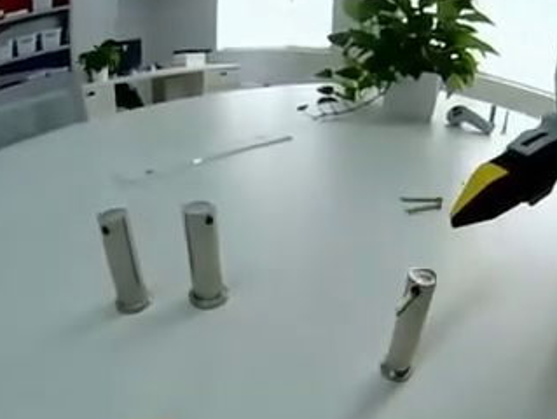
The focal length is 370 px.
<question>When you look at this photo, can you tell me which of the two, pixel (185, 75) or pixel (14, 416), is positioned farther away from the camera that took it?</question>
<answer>Between pixel (185, 75) and pixel (14, 416), the one lying at greater depth is pixel (185, 75).</answer>
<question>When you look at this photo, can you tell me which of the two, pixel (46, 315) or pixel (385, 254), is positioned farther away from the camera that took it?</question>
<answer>Between pixel (46, 315) and pixel (385, 254), the one lying at greater depth is pixel (385, 254).</answer>
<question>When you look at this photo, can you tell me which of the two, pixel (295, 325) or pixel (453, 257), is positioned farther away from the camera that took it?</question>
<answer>Between pixel (295, 325) and pixel (453, 257), the one lying at greater depth is pixel (453, 257).</answer>
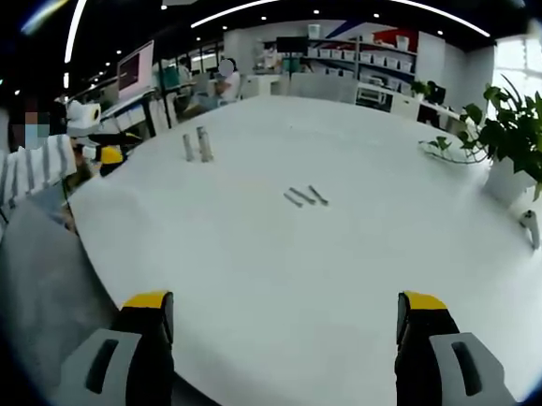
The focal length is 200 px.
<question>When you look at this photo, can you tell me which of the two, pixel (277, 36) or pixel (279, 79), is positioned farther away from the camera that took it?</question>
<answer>Between pixel (277, 36) and pixel (279, 79), the one lying at greater depth is pixel (279, 79).</answer>
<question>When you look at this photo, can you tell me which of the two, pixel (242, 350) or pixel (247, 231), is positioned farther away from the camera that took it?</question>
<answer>Between pixel (242, 350) and pixel (247, 231), the one lying at greater depth is pixel (247, 231).</answer>
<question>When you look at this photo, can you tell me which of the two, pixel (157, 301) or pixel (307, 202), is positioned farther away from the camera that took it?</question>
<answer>Between pixel (157, 301) and pixel (307, 202), the one lying at greater depth is pixel (307, 202).</answer>
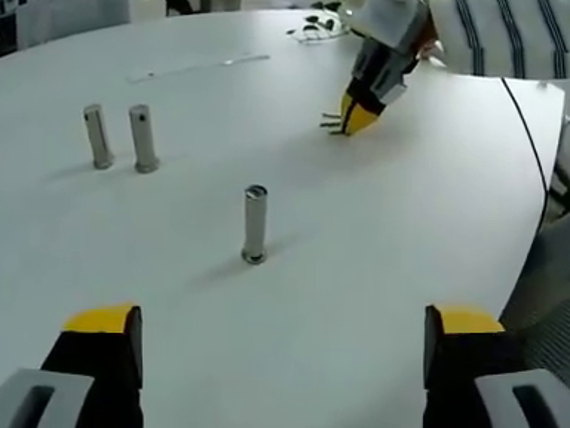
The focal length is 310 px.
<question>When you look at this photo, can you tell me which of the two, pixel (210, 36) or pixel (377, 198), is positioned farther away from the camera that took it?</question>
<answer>Between pixel (210, 36) and pixel (377, 198), the one lying at greater depth is pixel (210, 36).</answer>
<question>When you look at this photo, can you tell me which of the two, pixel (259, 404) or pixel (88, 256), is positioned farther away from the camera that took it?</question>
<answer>Between pixel (259, 404) and pixel (88, 256), the one lying at greater depth is pixel (88, 256).</answer>
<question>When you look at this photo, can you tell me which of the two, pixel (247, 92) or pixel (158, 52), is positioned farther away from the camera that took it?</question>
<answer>Between pixel (247, 92) and pixel (158, 52), the one lying at greater depth is pixel (158, 52).</answer>
